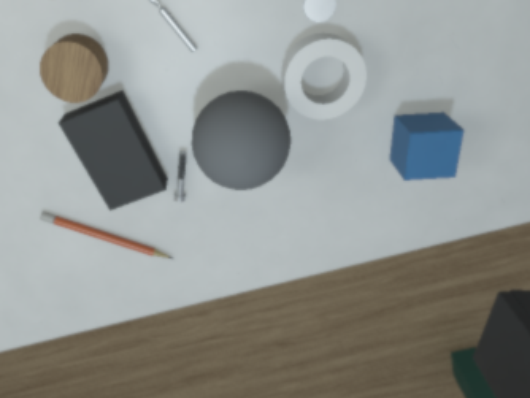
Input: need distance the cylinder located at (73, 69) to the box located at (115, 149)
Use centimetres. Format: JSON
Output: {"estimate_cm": 6.1}
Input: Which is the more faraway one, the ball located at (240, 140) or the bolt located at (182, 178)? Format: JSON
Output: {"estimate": "bolt"}
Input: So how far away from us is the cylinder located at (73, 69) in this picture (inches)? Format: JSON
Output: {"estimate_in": 12.4}
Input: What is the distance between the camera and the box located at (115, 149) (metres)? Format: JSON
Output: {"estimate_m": 0.349}
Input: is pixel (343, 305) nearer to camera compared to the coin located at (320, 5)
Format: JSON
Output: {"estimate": false}
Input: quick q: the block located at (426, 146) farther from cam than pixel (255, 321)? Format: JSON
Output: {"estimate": false}
